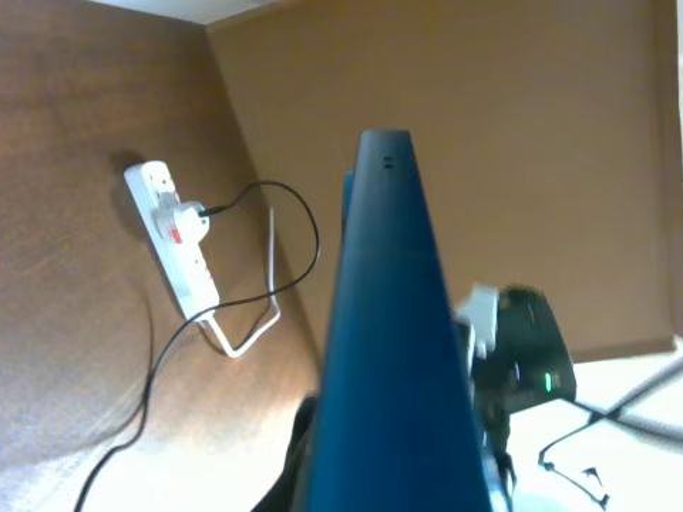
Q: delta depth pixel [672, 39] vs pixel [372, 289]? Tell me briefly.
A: About 0.635 m further away.
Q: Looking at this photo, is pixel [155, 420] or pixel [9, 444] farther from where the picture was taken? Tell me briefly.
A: Pixel [155, 420] sits farther back.
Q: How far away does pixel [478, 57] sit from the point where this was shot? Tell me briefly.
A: Its depth is about 0.796 m.
